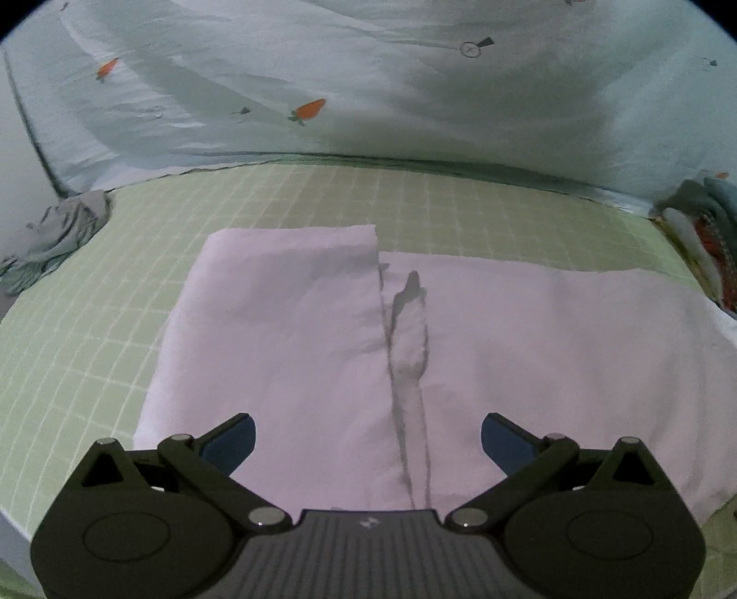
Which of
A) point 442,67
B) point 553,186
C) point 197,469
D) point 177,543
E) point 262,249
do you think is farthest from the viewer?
point 553,186

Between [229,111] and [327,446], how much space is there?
21.39 inches

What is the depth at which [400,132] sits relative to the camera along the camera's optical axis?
0.465 meters

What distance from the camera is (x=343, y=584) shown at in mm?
43

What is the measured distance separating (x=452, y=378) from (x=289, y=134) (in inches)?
18.41

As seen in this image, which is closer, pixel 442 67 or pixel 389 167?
pixel 442 67

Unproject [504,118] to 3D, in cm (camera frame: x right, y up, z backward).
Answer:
(20.2, 31.3, -41.1)

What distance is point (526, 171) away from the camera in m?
0.478

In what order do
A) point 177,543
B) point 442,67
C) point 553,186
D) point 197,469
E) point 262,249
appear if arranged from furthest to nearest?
point 553,186 > point 442,67 > point 262,249 > point 197,469 > point 177,543

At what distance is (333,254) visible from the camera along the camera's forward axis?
1.068ft

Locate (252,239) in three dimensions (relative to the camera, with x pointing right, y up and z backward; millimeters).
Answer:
(-113, 90, -322)

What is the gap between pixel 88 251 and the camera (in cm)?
41.5

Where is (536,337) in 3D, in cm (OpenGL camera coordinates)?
(15.6, -0.5, -29.3)

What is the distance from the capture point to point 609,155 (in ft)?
1.334

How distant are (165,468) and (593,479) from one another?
112 mm

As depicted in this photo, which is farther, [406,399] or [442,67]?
[442,67]

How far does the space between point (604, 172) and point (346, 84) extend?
0.440 metres

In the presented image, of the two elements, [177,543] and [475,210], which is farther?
[475,210]

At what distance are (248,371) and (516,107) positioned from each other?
49.2 cm

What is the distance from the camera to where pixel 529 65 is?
33.2 centimetres

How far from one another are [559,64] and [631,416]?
1.497ft

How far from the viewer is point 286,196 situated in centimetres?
46.6

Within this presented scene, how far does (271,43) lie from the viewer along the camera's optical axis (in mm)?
360
